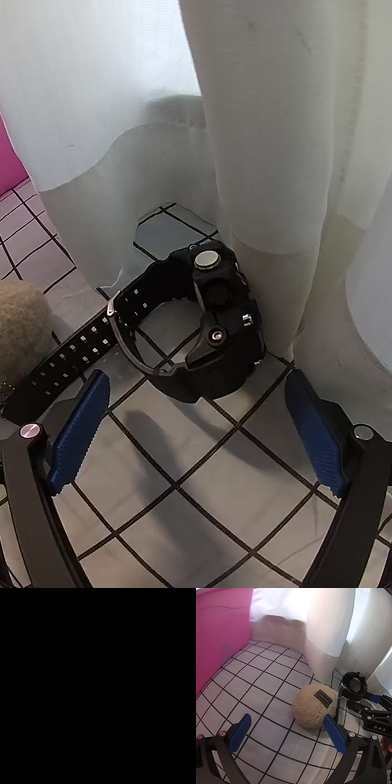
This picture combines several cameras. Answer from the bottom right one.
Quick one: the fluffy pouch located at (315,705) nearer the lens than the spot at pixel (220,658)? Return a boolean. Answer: true
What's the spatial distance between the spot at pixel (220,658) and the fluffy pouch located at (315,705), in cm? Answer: ~20.8cm
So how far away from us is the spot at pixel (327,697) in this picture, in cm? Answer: ~12.0cm
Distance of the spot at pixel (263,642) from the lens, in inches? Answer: ~9.8in
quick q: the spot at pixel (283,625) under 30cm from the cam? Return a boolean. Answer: true
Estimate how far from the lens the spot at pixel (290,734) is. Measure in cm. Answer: ~12.2cm
